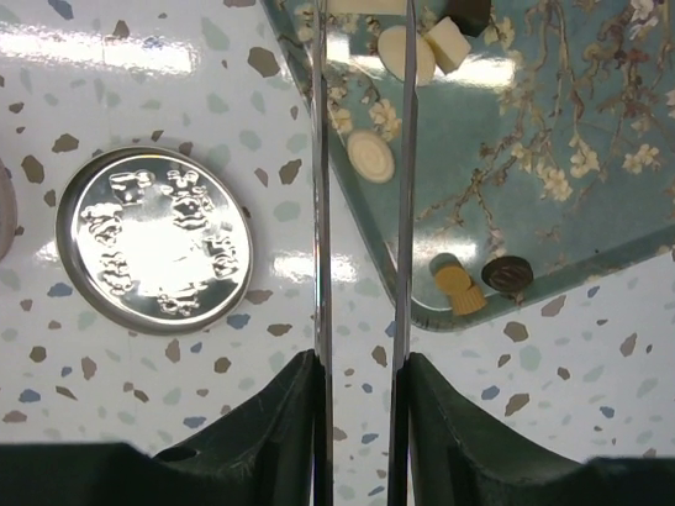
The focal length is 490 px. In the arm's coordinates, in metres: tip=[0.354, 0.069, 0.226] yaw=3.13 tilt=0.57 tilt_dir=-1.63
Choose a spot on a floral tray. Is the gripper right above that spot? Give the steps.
Floral tray: pixel (580, 147)
Where the gripper would land: (357, 237)
Error right in the image ≈ 0.153 m
Error up in the image ≈ 0.064 m
Image right, in the arm's axes = (cos(yaw), sin(yaw)) = (cos(3.13), sin(3.13)) = (-1.000, 0.012)
Image up, in the arm's axes = (-sin(yaw), cos(yaw)) = (-0.012, -1.000)
Move = error right * image right + error up * image up = 0.153 * (-1.000, 0.012) + 0.064 * (-0.012, -1.000) = (-0.154, -0.062) m
Target = tip + move = (0.354, 0.069) + (-0.154, -0.062) = (0.200, 0.007) m
Length of the move = sqrt((-0.154)^2 + (-0.062)^2) = 0.166 m
Lined up (within 0.02 m)? 0.166 >= 0.02, so no
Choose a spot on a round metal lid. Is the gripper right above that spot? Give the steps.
Round metal lid: pixel (154, 246)
Where the gripper would land: (357, 237)
Error right in the image ≈ -0.147 m
Error up in the image ≈ -0.004 m
Image right, in the arm's axes = (cos(yaw), sin(yaw)) = (cos(3.13), sin(3.13)) = (-1.000, 0.012)
Image up, in the arm's axes = (-sin(yaw), cos(yaw)) = (-0.012, -1.000)
Move = error right * image right + error up * image up = -0.147 * (-1.000, 0.012) + (-0.004) * (-0.012, -1.000) = (0.147, 0.002) m
Target = tip + move = (0.354, 0.069) + (0.147, 0.002) = (0.501, 0.071) m
Length of the move = sqrt(0.147^2 + 0.002^2) = 0.147 m
Lined up (within 0.02 m)? 0.147 >= 0.02, so no
